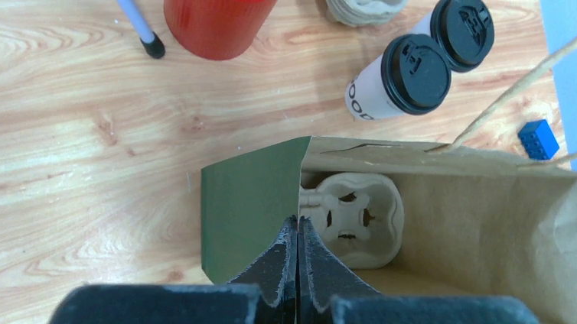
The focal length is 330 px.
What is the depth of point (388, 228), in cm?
38.2
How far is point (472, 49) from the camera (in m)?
0.388
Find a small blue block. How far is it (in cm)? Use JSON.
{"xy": [539, 143], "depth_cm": 57.8}
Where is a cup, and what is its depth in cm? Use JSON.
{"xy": [399, 87], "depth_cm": 34.8}
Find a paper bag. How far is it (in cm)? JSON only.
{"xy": [503, 221], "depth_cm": 27.3}
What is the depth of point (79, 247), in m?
0.329
